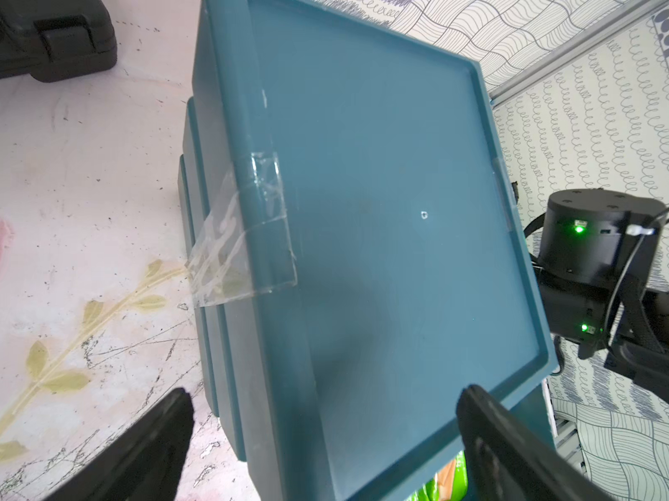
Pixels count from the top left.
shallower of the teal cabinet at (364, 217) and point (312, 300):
point (312, 300)
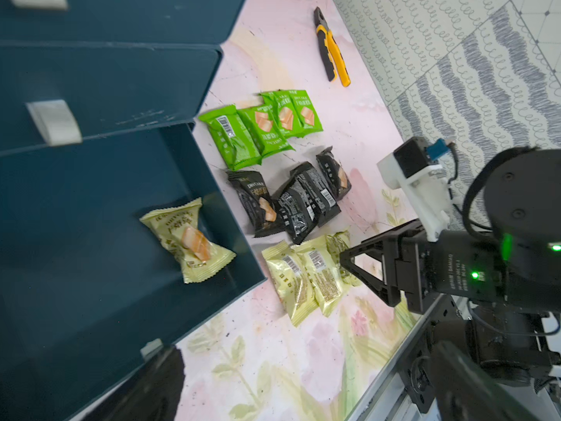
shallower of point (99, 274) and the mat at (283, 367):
point (99, 274)
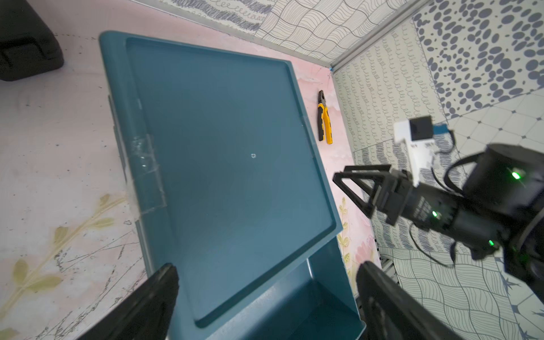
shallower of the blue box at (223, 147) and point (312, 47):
the blue box at (223, 147)
